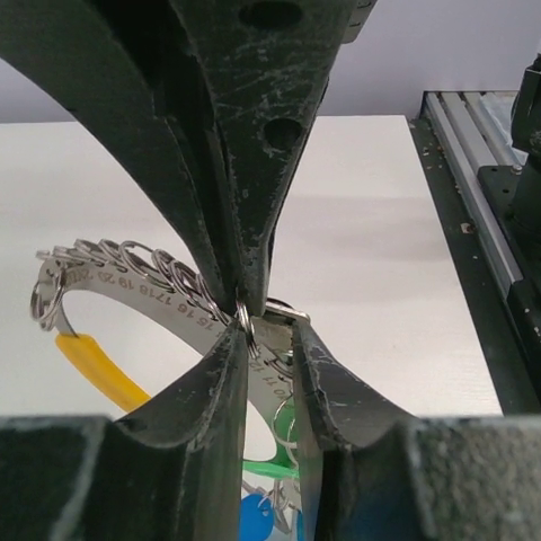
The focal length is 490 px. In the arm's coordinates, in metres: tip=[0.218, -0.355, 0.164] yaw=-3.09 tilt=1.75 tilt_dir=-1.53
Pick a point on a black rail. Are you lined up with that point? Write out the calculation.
Black rail: at (471, 203)
Spot straight below the gripper: (269, 331)
Offset right in the image ≈ 0.187 m
Offset up in the image ≈ 0.301 m
Image right, in the arm's axes = (cos(yaw), sin(yaw)) = (cos(-3.09), sin(-3.09)) = (-0.999, -0.052)
Image up, in the arm's axes = (-sin(yaw), cos(yaw)) = (0.052, -0.999)
Move = offset right × image right + offset up × image up = 0.187 × (-0.999, -0.052) + 0.301 × (0.052, -0.999) = (-0.171, -0.310) m
New position = tip + move = (0.218, -0.355) + (-0.171, -0.310) = (0.047, -0.665) m
Length of the move = √((-0.171)² + (-0.310)²) = 0.354 m
Lined up (within 0.02 m)? 0.354 ≥ 0.02, so no
